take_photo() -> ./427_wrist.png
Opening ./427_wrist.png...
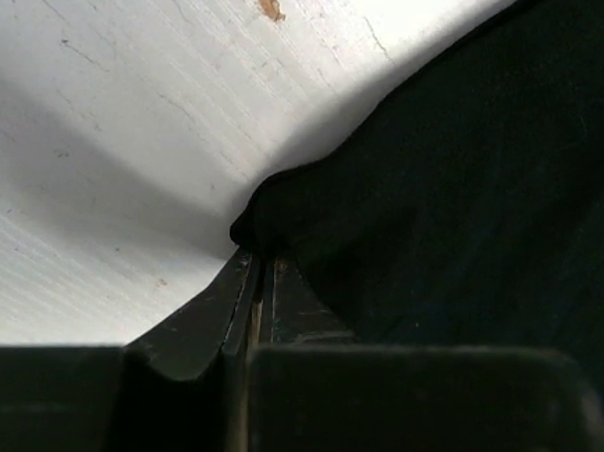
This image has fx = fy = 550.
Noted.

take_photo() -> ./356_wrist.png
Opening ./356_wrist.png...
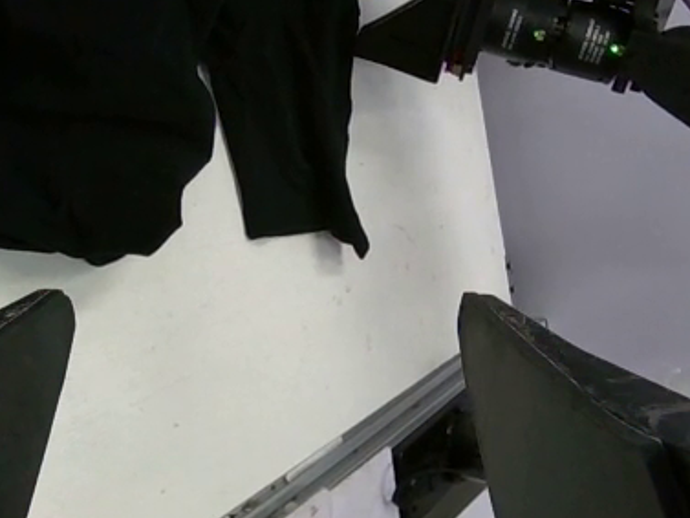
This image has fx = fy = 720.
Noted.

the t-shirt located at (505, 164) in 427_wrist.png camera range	0.15 m
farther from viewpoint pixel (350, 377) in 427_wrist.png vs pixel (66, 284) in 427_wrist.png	pixel (66, 284) in 427_wrist.png
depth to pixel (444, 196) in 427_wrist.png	0.15 m
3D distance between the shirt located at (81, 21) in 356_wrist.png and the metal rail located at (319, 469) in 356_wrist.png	0.36 m
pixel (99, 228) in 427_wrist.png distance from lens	0.13 m
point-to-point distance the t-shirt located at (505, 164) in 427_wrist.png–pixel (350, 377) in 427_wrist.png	0.13 m
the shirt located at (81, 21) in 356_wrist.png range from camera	0.32 m
